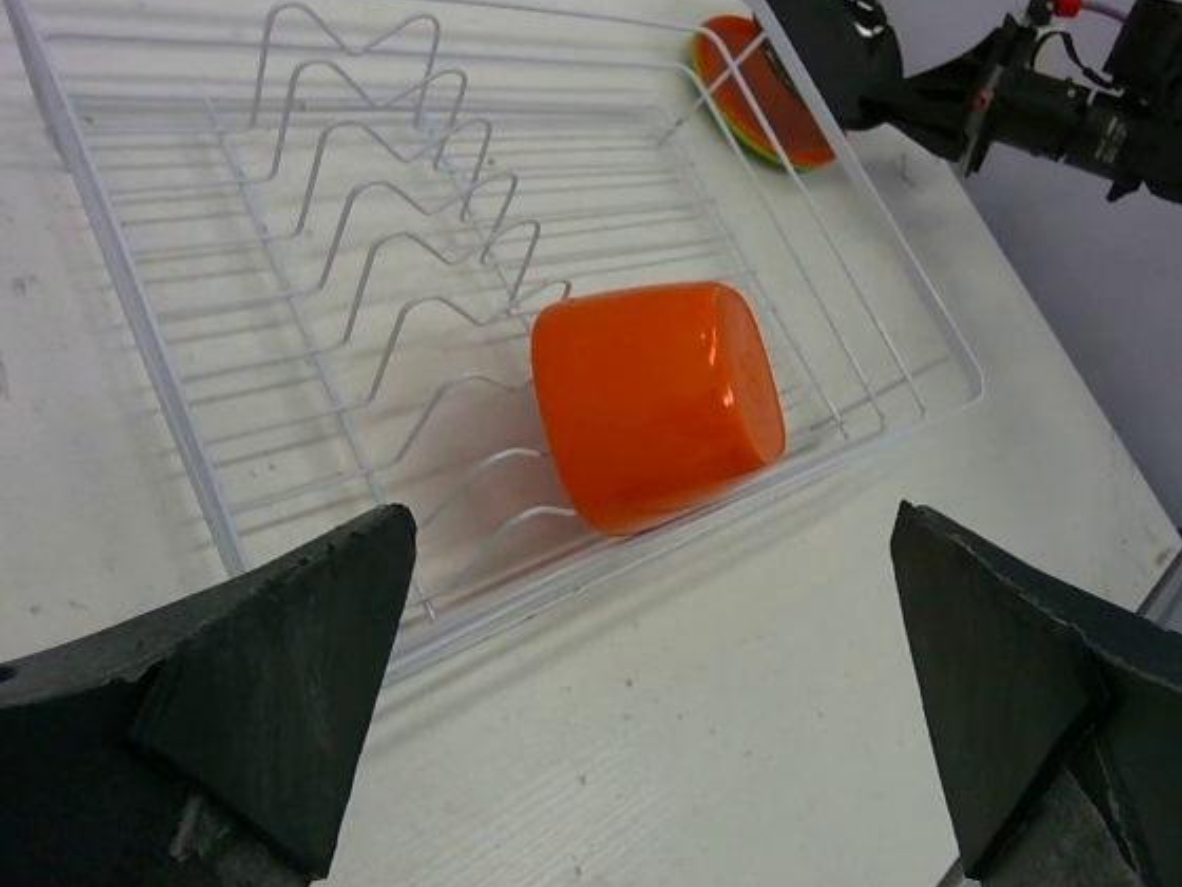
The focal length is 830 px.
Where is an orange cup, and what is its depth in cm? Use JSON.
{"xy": [655, 379], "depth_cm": 32.9}
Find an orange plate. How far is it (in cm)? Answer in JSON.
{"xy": [790, 119], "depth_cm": 66.7}
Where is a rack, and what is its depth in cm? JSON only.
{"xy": [345, 184], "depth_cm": 43.3}
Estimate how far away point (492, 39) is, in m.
0.54
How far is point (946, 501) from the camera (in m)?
0.61
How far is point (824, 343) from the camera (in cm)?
60.3
